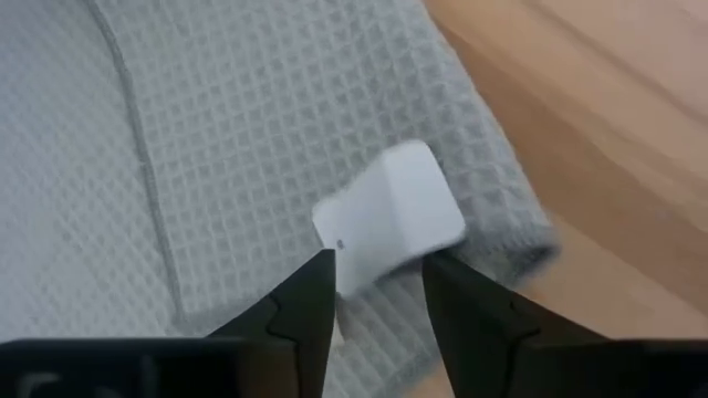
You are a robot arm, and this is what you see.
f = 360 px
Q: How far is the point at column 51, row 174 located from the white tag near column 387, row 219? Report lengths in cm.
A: Around 16.7 cm, point to point.
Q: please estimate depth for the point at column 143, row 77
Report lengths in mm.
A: I'd say 158 mm.
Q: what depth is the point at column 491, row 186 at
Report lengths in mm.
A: Estimated at 103 mm.
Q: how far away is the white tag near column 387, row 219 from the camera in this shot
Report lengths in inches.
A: Its depth is about 4.3 in.
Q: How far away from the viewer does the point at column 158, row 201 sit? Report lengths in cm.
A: It's roughly 15.3 cm from the lens.
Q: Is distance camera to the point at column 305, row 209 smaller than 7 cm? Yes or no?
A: no
